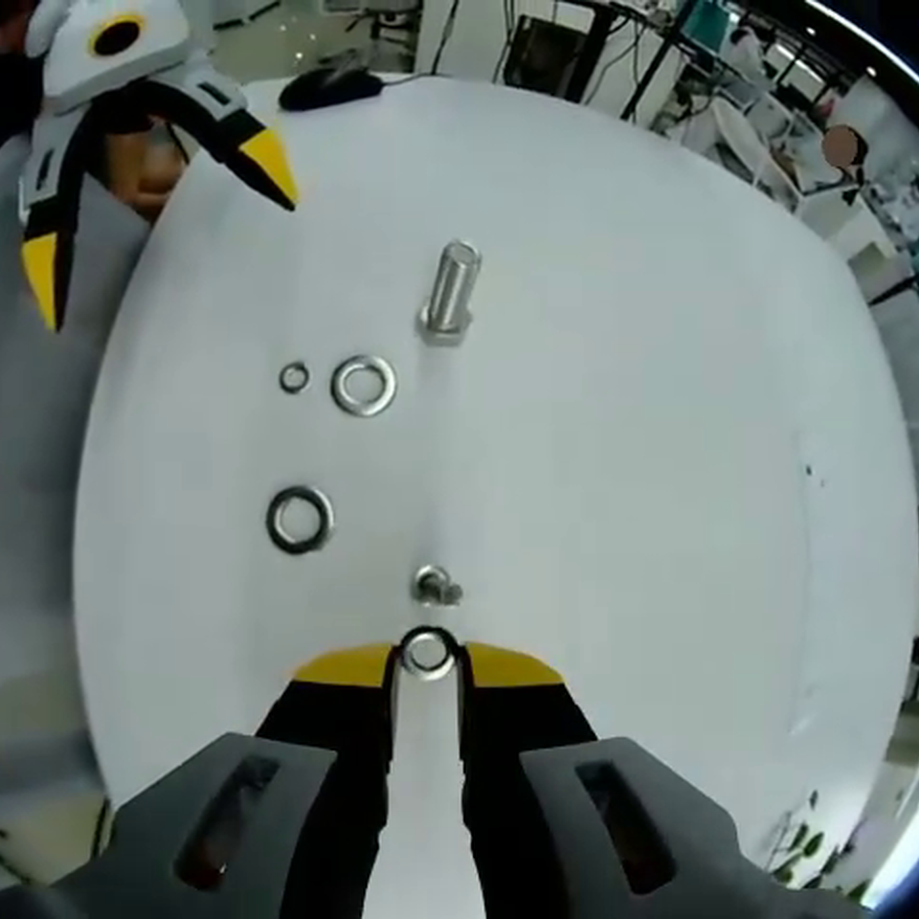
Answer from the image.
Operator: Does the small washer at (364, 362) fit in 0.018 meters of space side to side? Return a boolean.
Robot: false
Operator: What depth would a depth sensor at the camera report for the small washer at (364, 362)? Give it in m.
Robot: around 0.228 meters
